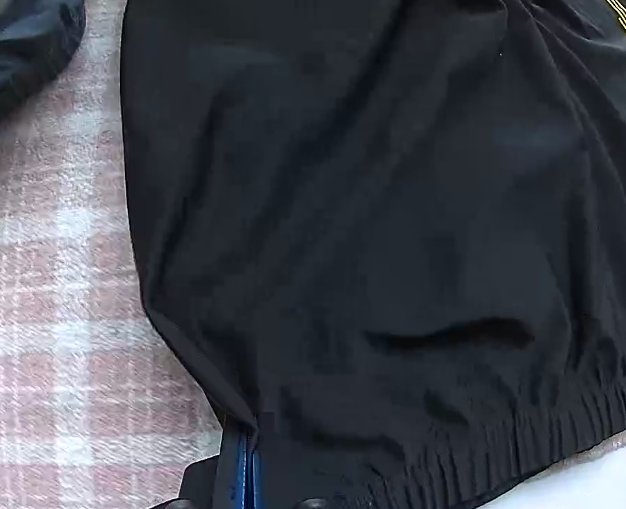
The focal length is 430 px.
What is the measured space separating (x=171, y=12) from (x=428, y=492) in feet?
0.61

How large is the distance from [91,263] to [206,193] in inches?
1.56

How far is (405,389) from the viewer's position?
12.7 cm

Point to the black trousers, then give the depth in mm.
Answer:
(397, 175), 141 mm

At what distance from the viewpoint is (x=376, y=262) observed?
13.3 cm

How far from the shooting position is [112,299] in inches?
4.44

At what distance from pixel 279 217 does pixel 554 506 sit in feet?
0.56

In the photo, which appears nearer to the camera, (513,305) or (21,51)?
(21,51)

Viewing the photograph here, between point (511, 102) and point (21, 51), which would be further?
point (511, 102)

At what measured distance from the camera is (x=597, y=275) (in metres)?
0.16

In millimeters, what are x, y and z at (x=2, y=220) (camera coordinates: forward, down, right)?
(106, -14, -94)

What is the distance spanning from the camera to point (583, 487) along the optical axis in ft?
0.49

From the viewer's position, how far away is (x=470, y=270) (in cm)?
14.0

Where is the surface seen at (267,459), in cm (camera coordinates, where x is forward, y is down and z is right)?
(9.1, 4.7, -1.0)

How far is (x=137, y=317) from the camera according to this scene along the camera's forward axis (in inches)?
4.48

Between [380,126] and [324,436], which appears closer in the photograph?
[324,436]

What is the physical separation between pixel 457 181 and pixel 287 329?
0.271 feet

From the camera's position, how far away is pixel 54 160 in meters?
0.12
